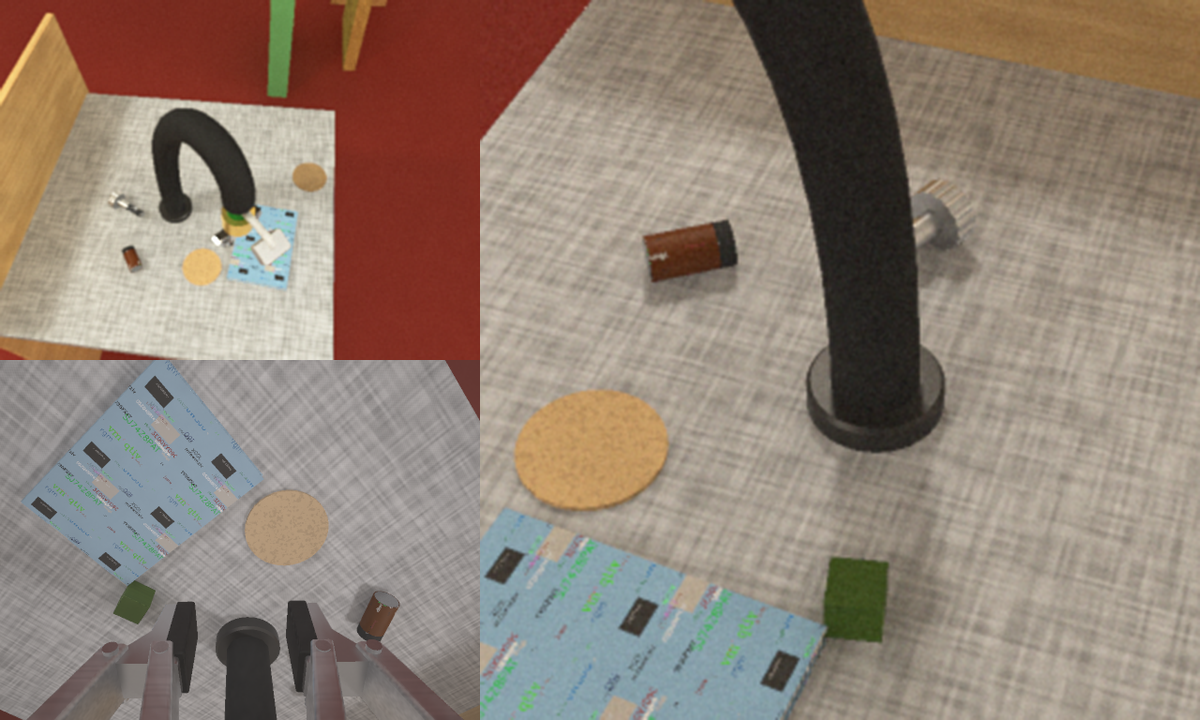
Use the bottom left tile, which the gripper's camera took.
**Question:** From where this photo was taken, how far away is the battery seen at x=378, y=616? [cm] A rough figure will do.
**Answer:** ~40cm

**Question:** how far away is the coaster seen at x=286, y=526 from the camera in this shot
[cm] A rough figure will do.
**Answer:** ~37cm

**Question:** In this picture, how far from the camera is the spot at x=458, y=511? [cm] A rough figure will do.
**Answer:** ~37cm

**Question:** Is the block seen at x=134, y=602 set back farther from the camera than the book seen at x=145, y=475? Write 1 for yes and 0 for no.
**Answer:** 1

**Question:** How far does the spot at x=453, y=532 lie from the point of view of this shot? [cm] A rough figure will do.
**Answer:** ~38cm

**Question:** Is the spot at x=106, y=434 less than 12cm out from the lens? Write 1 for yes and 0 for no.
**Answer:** 0

